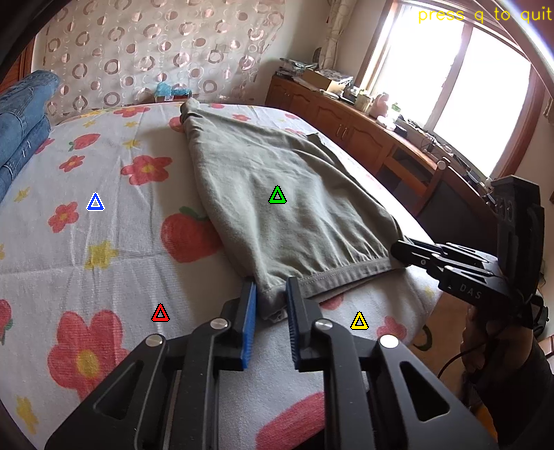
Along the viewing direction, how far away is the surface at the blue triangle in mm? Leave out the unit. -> 130
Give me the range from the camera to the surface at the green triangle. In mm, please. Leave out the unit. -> 187
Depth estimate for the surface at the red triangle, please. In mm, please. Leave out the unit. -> 100
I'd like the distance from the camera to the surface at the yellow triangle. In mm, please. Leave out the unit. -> 134
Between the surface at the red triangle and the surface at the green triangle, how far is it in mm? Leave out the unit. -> 134
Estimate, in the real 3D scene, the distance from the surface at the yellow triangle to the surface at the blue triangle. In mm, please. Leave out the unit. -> 225
